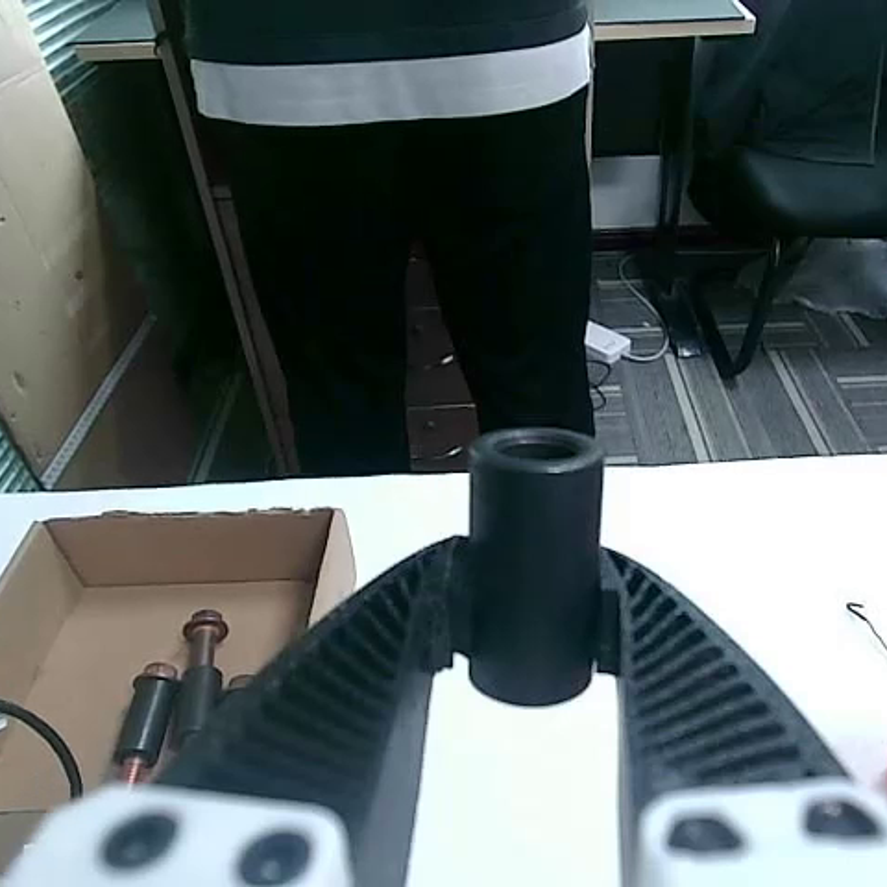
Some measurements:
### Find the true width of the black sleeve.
21 mm

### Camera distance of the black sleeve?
131 mm

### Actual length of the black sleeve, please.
47 mm

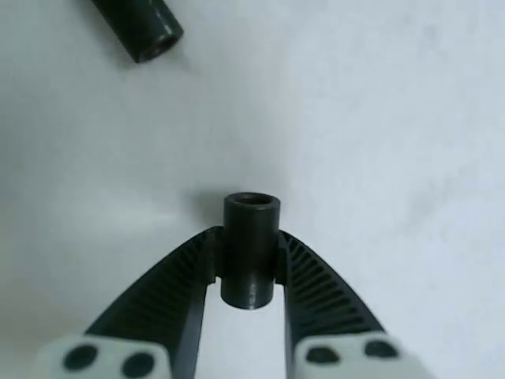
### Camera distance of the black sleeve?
114 mm

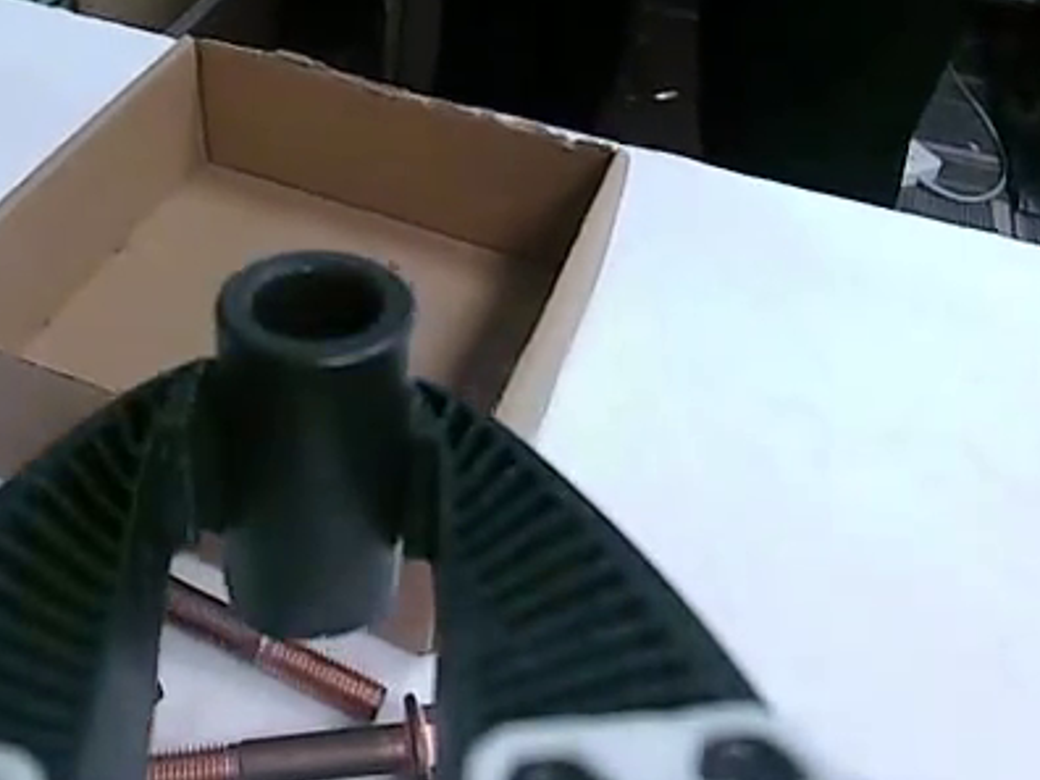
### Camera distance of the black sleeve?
124 mm

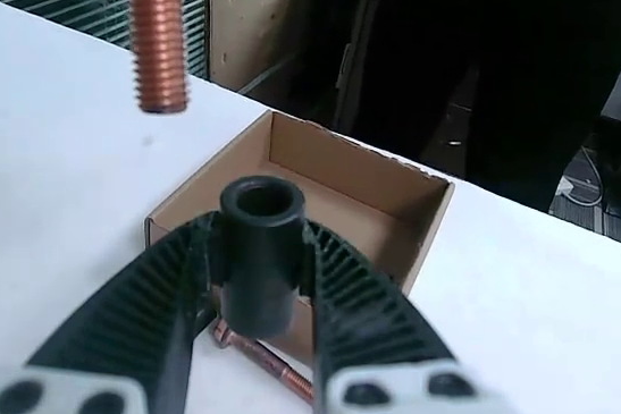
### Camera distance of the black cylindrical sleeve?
126 mm

